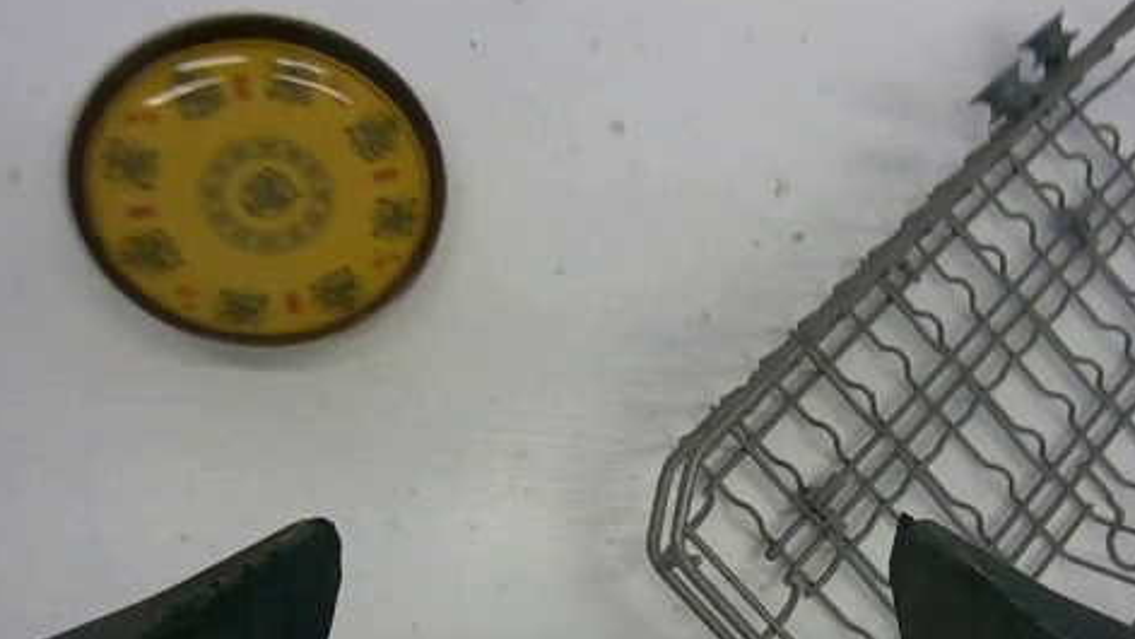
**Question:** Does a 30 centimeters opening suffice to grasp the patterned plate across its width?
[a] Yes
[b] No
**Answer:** [a]

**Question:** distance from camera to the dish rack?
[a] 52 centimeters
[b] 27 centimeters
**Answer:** [a]

